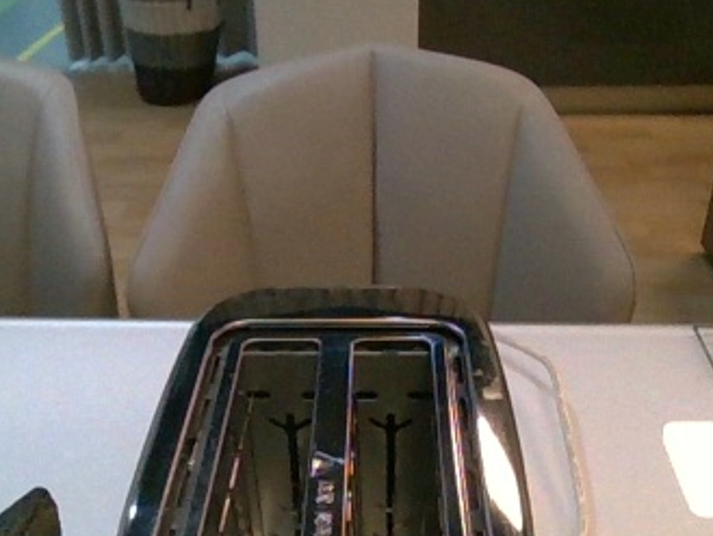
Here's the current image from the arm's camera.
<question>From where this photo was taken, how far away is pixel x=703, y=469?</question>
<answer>~60.6 centimetres.</answer>
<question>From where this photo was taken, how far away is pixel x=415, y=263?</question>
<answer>~93.6 centimetres.</answer>
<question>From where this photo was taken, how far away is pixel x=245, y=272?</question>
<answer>~91.0 centimetres.</answer>
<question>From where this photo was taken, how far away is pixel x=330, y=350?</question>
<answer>~40.9 centimetres.</answer>
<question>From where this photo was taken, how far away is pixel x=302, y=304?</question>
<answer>~43.3 centimetres.</answer>
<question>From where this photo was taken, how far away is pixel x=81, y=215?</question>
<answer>~89.9 centimetres.</answer>
